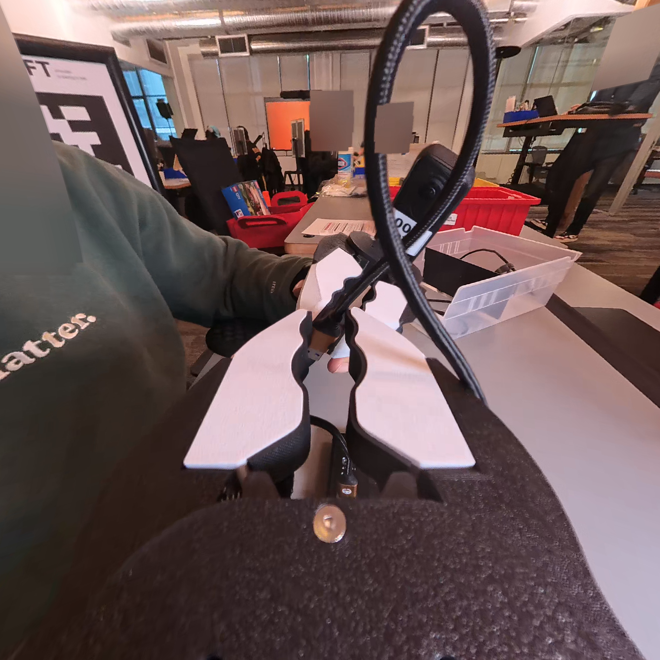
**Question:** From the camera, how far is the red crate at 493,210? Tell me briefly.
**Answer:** Roughly 0.76 m.

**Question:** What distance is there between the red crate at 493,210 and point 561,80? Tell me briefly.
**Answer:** Around 6.55 m, point to point.

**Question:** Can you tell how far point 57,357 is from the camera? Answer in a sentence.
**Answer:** Point 57,357 sits about 0.21 m away.

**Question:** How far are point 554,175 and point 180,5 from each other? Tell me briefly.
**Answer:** Estimated: 5.65 m.

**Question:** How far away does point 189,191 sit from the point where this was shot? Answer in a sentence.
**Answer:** I'd estimate 3.30 m.

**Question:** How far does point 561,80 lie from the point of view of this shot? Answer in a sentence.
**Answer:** I'd estimate 4.70 m.

